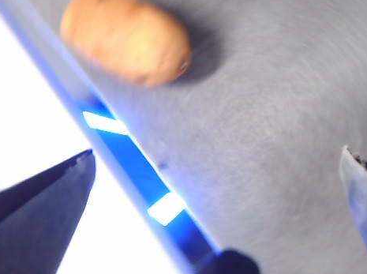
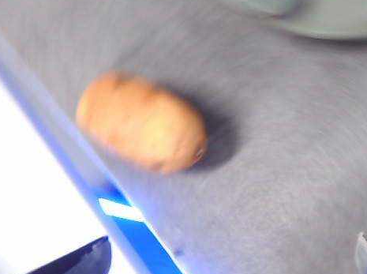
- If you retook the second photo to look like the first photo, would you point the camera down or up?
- down
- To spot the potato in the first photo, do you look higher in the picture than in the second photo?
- yes
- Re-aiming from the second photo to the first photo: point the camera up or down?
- down
